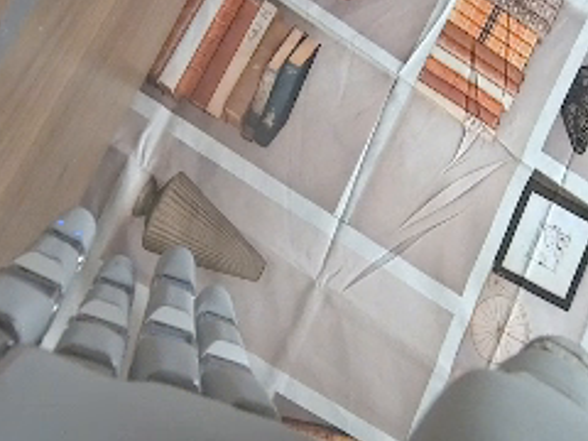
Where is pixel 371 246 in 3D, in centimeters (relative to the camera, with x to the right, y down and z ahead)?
(7.4, 2.5, 55.3)

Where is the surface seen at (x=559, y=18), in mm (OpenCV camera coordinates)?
(288, -204, 645)

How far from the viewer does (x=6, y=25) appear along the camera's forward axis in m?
0.228

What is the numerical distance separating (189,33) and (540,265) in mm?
422

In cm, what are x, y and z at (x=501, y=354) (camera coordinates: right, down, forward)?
(20.7, 12.7, 57.0)

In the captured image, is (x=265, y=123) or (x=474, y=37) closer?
(x=265, y=123)

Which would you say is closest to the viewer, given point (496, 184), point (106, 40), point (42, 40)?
point (42, 40)

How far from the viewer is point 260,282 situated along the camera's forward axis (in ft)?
1.708

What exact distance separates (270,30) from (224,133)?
4.37 inches

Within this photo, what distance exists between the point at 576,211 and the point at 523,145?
3.45 inches

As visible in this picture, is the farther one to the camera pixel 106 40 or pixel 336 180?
pixel 336 180

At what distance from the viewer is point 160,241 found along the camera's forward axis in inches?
19.74

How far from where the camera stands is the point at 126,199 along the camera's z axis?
498mm

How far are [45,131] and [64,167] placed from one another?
7.2cm

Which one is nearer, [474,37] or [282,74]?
[282,74]

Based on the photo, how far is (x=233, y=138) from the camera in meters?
0.535

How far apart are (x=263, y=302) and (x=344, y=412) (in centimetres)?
12.6

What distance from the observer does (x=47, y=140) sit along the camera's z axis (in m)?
0.334

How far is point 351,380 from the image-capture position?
0.528 meters

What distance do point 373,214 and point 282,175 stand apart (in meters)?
0.099

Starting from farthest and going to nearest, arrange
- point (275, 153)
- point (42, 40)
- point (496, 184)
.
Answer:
point (496, 184) > point (275, 153) > point (42, 40)

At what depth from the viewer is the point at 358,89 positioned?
1.884 feet

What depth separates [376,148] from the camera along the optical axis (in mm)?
569
